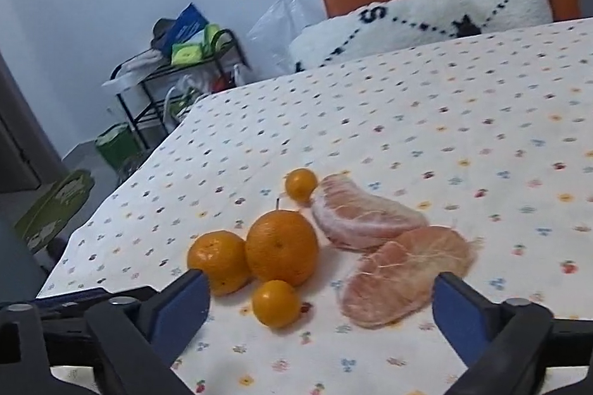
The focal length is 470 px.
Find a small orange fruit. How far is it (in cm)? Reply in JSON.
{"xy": [216, 254], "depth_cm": 26.6}
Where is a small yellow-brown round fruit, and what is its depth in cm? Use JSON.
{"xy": [300, 182], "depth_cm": 32.4}
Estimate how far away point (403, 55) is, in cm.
49.7
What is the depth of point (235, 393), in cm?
21.2
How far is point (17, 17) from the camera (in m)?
2.23
